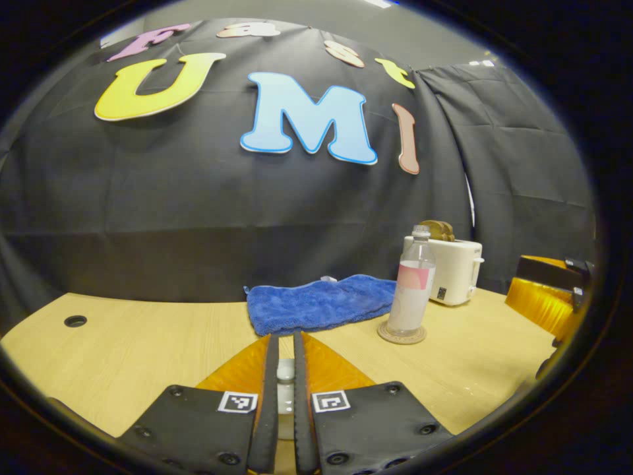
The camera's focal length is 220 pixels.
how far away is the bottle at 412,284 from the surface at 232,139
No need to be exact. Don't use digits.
Forty-nine centimetres
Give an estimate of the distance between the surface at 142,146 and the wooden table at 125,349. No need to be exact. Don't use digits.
Forty-seven centimetres
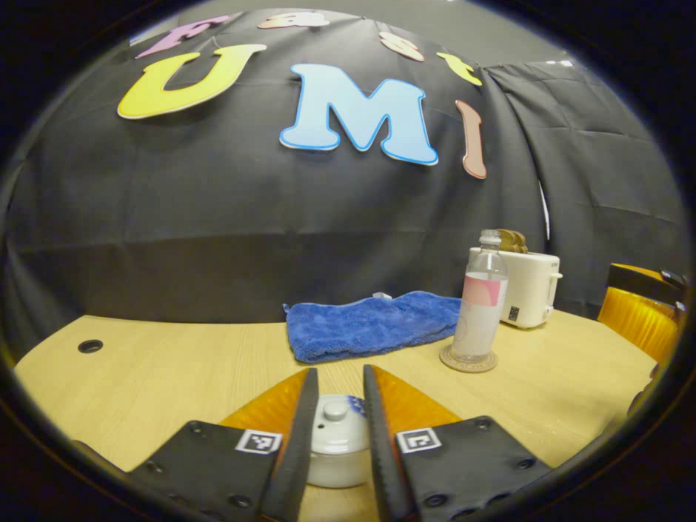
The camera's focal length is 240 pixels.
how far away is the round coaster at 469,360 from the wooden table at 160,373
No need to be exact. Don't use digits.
Forty-four centimetres
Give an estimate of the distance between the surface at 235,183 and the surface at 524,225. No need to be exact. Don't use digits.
Ninety-eight centimetres
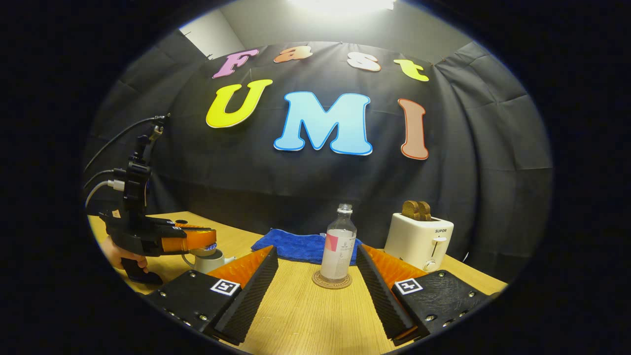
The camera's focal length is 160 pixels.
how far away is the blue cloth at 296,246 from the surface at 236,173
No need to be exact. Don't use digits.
Thirty-eight centimetres
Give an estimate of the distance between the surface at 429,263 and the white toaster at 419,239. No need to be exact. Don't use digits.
Nine centimetres
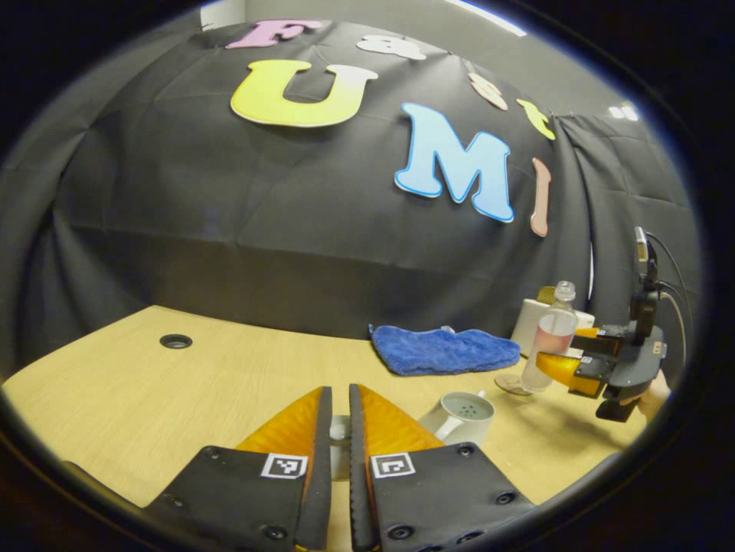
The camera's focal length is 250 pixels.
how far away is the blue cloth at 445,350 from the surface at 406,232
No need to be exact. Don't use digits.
Thirty-one centimetres
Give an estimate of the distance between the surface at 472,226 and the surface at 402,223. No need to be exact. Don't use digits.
Twenty-one centimetres
